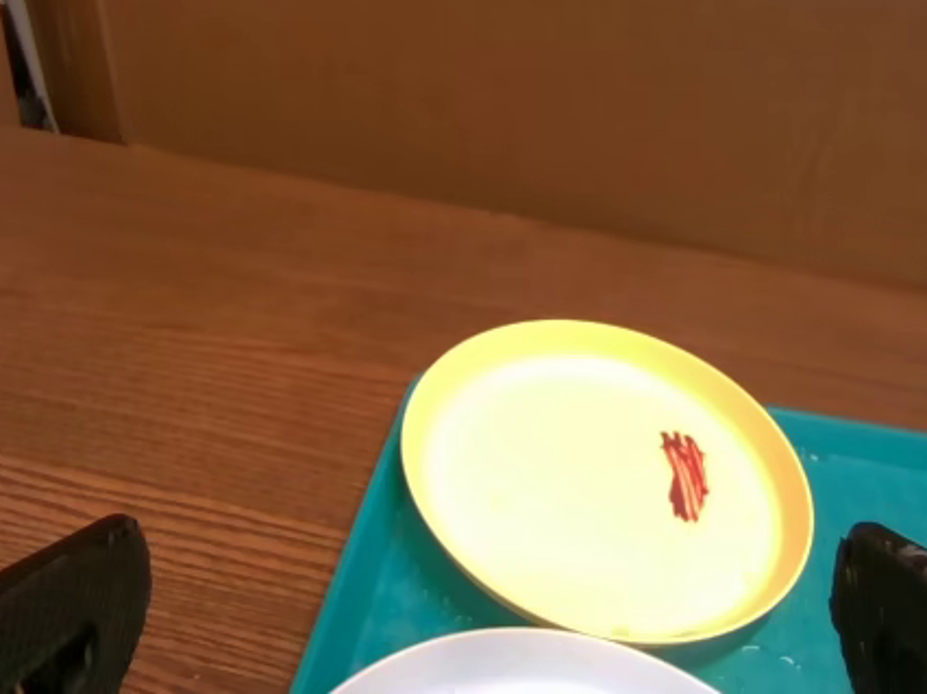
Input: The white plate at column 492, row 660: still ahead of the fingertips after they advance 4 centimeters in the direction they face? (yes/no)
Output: yes
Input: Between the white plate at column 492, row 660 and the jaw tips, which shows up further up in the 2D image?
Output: the jaw tips
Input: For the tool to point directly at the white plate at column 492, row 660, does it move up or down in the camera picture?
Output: down
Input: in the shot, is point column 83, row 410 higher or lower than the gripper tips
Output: higher
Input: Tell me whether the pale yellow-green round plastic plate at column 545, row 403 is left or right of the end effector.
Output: right
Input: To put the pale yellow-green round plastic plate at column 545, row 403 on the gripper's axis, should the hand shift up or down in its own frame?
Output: down
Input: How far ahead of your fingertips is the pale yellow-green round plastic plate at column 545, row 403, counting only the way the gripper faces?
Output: 23.0 centimeters
